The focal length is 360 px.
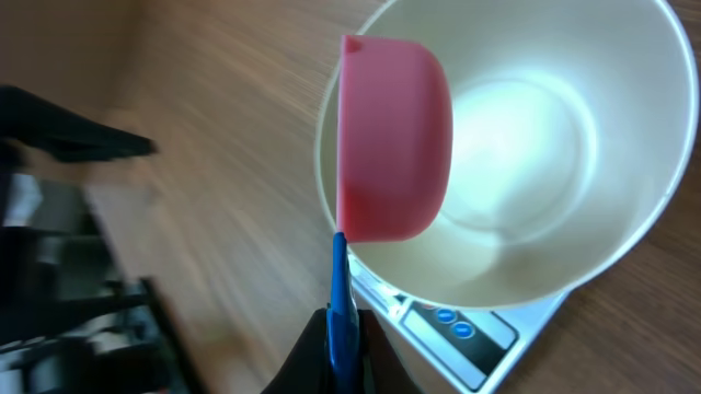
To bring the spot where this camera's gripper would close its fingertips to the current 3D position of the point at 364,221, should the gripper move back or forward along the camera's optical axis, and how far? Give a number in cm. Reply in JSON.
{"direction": "forward", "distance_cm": 1.8}

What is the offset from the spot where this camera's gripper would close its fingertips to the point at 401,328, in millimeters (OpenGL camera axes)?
(41, -65, -172)

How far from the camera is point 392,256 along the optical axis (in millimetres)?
202

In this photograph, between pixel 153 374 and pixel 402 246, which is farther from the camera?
pixel 153 374

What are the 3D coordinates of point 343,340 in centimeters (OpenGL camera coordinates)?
(-0.1, -3.0, -7.2)

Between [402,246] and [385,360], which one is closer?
[385,360]

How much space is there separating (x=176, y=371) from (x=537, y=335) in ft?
1.400

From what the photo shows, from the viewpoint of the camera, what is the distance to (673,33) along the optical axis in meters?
0.119

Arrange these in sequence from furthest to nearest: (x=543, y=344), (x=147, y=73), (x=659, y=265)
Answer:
(x=147, y=73), (x=543, y=344), (x=659, y=265)

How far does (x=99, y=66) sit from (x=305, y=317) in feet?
2.311

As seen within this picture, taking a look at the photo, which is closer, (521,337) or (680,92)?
(680,92)

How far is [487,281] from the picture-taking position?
174 mm

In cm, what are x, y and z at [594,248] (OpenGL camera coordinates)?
(10.0, -2.1, -14.2)

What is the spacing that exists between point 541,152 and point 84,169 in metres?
0.916

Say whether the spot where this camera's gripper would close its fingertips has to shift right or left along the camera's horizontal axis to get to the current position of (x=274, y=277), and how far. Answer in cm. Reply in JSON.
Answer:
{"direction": "left", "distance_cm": 7.8}

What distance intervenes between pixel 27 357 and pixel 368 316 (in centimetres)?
45.7

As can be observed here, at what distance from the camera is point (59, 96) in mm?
701

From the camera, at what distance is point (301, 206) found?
0.367 metres

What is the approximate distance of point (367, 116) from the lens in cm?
10.5

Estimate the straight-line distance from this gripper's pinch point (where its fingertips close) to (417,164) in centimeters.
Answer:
5.2

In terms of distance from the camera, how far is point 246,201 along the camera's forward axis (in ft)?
1.393

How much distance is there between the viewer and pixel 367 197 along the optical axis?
0.361ft

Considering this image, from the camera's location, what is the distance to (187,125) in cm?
53.1

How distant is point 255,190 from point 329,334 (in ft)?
1.176

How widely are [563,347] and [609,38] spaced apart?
0.175 m

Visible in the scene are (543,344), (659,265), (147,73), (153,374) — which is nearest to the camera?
(659,265)

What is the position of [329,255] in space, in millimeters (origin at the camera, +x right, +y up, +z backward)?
(-17, -56, -338)
